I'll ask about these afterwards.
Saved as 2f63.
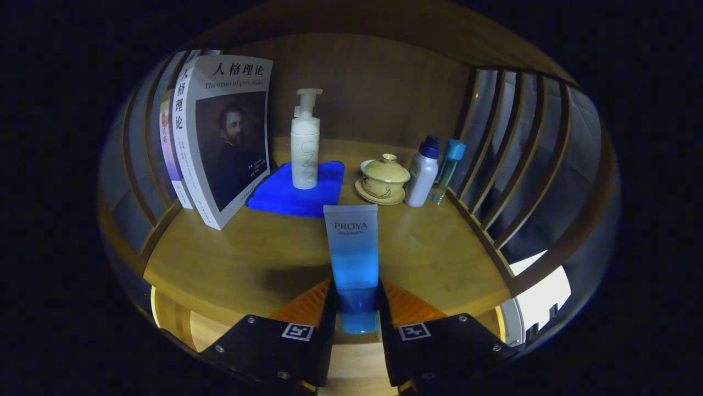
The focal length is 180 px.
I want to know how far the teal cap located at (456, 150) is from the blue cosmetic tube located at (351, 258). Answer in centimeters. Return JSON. {"value_cm": 26.9}
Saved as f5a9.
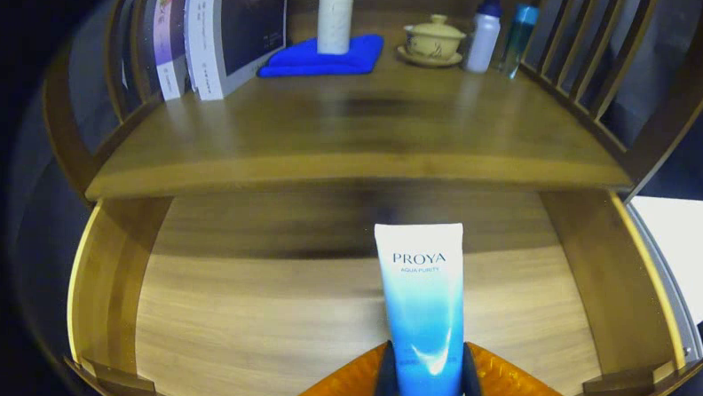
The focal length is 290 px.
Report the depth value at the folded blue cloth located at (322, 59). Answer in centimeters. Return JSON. {"value_cm": 31.3}
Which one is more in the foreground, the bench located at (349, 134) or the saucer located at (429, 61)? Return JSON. {"value": "bench"}
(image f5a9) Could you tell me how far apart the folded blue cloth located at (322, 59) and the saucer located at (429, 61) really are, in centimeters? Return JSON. {"value_cm": 13.1}
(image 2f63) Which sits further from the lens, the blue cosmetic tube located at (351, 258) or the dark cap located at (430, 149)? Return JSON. {"value": "dark cap"}
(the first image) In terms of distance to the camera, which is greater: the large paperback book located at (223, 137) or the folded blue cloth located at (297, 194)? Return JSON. {"value": "folded blue cloth"}
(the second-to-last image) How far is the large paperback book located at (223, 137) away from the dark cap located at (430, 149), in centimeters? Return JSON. {"value_cm": 28.4}
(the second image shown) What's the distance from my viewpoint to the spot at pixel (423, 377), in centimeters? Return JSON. {"value_cm": 10.2}
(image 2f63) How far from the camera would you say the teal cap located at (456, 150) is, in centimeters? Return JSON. {"value_cm": 25.7}
